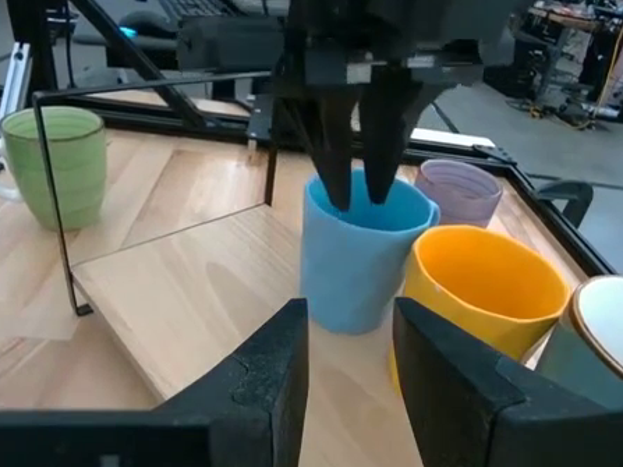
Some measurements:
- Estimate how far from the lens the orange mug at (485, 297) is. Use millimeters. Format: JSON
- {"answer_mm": 294}
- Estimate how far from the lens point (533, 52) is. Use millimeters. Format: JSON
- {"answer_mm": 4035}
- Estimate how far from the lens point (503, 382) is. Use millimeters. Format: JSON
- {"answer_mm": 65}
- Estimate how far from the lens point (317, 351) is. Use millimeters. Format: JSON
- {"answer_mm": 320}
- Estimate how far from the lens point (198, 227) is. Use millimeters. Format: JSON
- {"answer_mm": 416}
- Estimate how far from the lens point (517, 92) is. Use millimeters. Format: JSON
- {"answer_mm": 4262}
